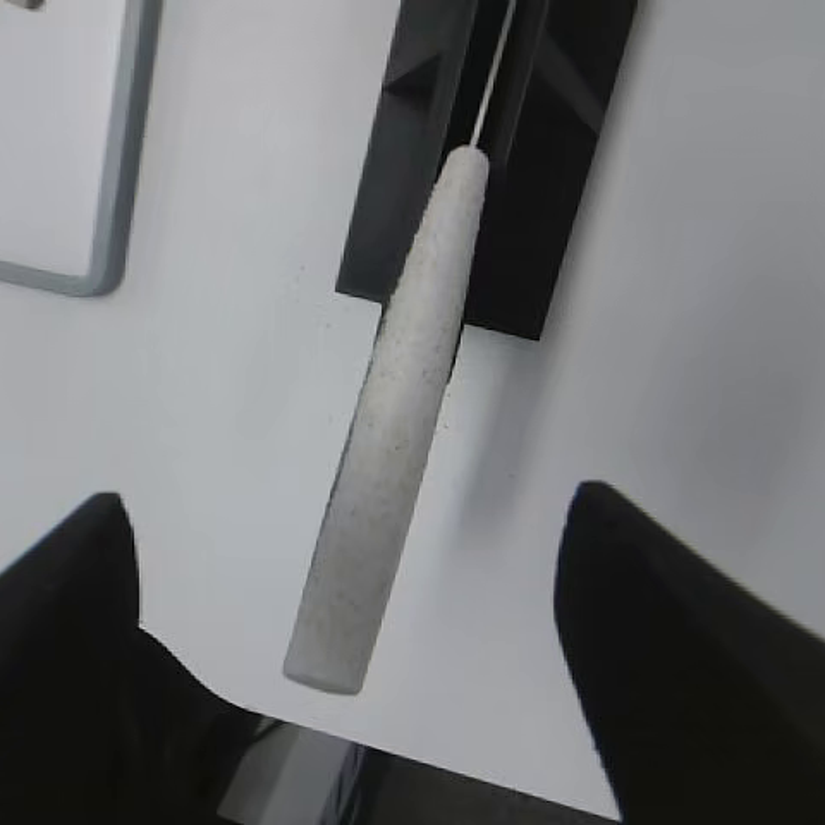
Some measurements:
How far in the gripper's pointing direction does the handle at (387, 432) lie beyond the fingertips?
(a) 0.093 metres
(b) 0.152 metres
(c) 0.247 metres
(d) 0.057 metres

(d) 0.057 metres

By how much, and which way, is the handle at (387, 432) off to the side of the gripper?

0.009 metres right

